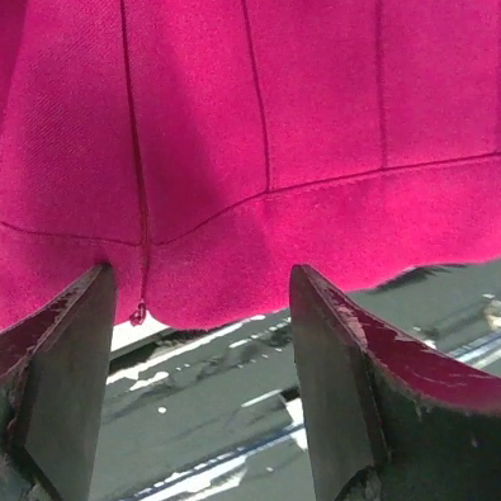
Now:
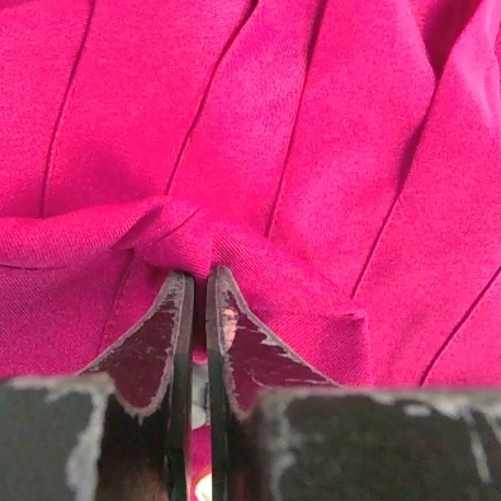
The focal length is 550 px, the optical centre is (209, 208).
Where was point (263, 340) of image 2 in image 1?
on the gripper
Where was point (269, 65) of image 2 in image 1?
out of view
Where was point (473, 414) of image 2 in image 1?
on the gripper
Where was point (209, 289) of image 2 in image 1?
on the gripper
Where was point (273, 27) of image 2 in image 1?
out of view
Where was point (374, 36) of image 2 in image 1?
out of view
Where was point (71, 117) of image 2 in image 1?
out of view
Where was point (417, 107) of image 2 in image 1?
out of view
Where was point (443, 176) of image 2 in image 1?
out of view
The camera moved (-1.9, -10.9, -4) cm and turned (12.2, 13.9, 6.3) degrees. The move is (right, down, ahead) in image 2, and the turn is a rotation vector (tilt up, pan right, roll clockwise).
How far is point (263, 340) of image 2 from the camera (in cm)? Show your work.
Match in image 1: it moves with the camera, so can't triangulate
Estimated depth ≈ 9.2 cm
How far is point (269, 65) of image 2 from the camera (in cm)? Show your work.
Match in image 1: out of view, so can't triangulate
Estimated depth ≈ 17.1 cm
